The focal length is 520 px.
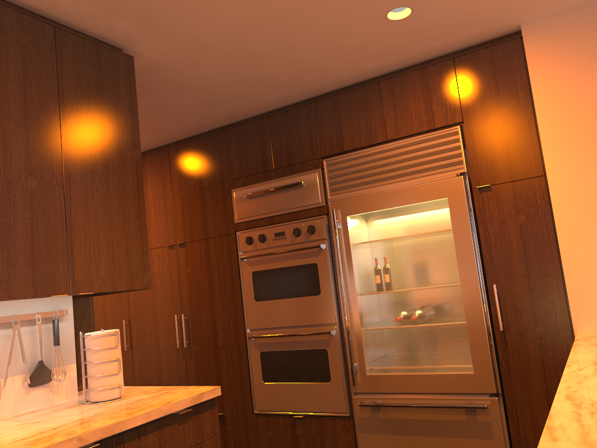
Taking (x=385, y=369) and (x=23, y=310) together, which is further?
(x=385, y=369)

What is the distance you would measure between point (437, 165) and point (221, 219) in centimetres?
166

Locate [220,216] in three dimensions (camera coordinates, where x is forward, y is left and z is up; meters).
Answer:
(3.92, 0.59, 0.06)

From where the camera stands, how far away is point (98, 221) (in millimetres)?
2286

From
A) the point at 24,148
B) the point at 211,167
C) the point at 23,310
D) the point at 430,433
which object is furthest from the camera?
the point at 211,167

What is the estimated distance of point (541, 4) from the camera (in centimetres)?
266

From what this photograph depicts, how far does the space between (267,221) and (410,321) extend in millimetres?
1220

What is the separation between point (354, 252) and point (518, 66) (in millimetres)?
1440

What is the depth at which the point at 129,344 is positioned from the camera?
14.3ft

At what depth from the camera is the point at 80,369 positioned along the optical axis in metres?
2.58

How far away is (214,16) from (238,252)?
1.85 metres

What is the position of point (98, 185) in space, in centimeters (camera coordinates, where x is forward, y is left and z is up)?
(232, 89, 17)

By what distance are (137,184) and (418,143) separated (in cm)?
168

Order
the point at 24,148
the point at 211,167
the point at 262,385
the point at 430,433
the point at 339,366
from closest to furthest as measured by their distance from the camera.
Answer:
1. the point at 24,148
2. the point at 430,433
3. the point at 339,366
4. the point at 262,385
5. the point at 211,167

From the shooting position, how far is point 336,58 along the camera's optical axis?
3.02 meters

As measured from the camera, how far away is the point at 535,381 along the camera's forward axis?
276 centimetres

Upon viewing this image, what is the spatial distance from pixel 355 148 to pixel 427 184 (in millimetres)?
548

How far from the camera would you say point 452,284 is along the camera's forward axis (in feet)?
9.89

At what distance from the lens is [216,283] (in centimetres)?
391

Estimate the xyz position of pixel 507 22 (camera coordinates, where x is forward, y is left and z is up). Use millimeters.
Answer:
(2807, -1135, 1094)

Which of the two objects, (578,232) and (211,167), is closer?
(578,232)

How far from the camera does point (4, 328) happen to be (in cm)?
216

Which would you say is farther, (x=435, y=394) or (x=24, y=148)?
(x=435, y=394)
